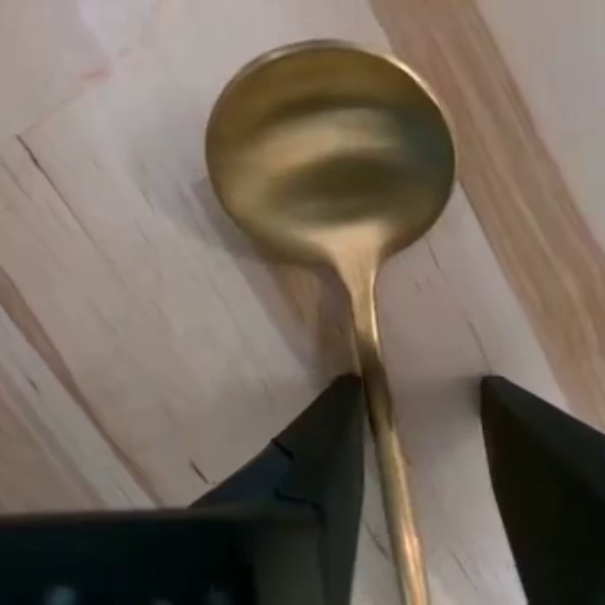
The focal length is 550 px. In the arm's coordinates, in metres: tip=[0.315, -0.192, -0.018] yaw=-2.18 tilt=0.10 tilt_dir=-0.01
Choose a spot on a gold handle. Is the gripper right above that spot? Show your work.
Gold handle: pixel (362, 279)
Spot straight below the gripper: (437, 395)
Gap right in the image ≈ -0.014 m
Gap up in the image ≈ 0.027 m
Image right, in the arm's axes = (cos(yaw), sin(yaw)) = (cos(-2.18), sin(-2.18)) = (-0.572, -0.820)
Image up, in the arm's axes = (-sin(yaw), cos(yaw)) = (0.820, -0.572)
Move = gap right × image right + gap up × image up = -0.014 × (-0.572, -0.820) + 0.027 × (0.820, -0.572) = (0.030, -0.004) m
Target = tip + move = (0.315, -0.192) + (0.030, -0.004) = (0.345, -0.196) m
Distance to move = √(0.030² + (-0.004)²) = 0.030 m
Lined up (within 0.02 m)? 0.030 ≥ 0.02, so no
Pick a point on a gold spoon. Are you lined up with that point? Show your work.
Gold spoon: pixel (331, 160)
Spot straight below the gripper: (437, 395)
Gap right in the image ≈ -0.018 m
Gap up in the image ≈ 0.046 m
Image right, in the arm's axes = (cos(yaw), sin(yaw)) = (cos(-2.18), sin(-2.18)) = (-0.572, -0.820)
Image up, in the arm's axes = (-sin(yaw), cos(yaw)) = (0.820, -0.572)
Move = gap right × image right + gap up × image up = -0.018 × (-0.572, -0.820) + 0.046 × (0.820, -0.572) = (0.048, -0.012) m
Target = tip + move = (0.315, -0.192) + (0.048, -0.012) = (0.363, -0.204) m
Distance to move = √(0.048² + (-0.012)²) = 0.049 m
Lined up (within 0.02 m)? 0.049 ≥ 0.02, so no
